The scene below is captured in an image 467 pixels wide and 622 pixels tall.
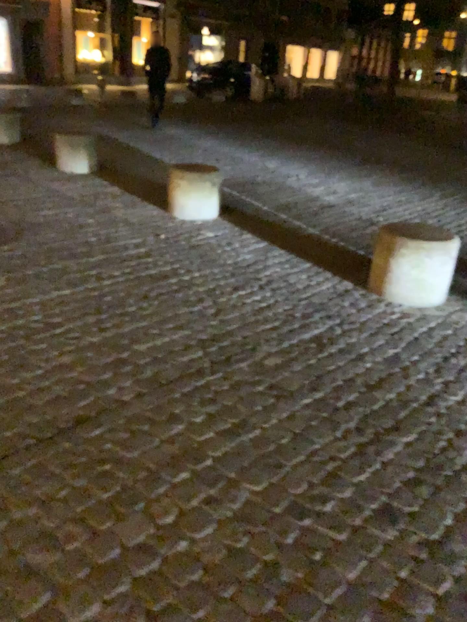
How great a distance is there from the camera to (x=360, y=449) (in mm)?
2008

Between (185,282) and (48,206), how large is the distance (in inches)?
84.2

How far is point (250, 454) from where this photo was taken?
1940mm

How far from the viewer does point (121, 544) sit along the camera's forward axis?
1.54 m

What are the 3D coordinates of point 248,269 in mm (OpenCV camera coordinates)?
(112, -249, 3773)

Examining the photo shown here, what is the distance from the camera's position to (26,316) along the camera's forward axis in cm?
282

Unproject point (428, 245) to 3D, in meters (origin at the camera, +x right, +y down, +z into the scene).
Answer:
(1.22, -0.37, 3.28)

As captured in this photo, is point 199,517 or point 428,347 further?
point 428,347

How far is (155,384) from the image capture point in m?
2.32

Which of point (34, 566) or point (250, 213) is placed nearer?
point (34, 566)

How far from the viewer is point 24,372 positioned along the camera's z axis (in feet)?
7.64

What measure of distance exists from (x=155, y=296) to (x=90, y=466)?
150cm

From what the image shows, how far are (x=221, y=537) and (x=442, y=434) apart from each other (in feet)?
3.50

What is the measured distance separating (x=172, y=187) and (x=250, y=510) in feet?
11.9

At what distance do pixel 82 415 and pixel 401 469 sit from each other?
4.05ft

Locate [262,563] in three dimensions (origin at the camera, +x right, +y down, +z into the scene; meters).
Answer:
(0.09, 0.75, 1.51)

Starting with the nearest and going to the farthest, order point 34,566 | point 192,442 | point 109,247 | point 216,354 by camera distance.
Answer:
point 34,566, point 192,442, point 216,354, point 109,247

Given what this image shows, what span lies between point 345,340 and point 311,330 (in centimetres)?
20

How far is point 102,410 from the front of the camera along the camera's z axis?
6.93ft

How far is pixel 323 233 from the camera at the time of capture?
464cm

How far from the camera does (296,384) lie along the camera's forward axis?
2.40m

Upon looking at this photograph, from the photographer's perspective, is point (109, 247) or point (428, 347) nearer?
point (428, 347)

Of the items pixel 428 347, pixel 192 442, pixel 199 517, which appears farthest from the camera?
pixel 428 347
